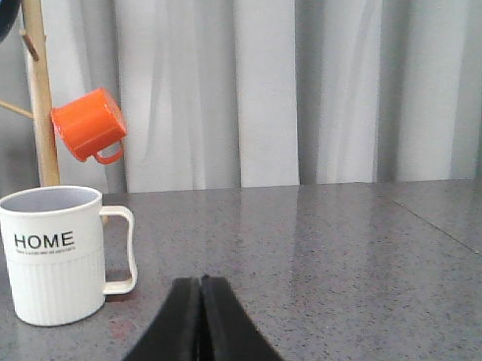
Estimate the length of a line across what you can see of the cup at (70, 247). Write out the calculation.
True span ≈ 11.9 cm
Opposite edges: (60, 185), (83, 317)
Span in the image = √((83 − 60)² + (317 − 185)²) = 134 px
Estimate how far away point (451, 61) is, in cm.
72.4
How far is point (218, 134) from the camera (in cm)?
75.5
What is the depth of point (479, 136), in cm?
78.8
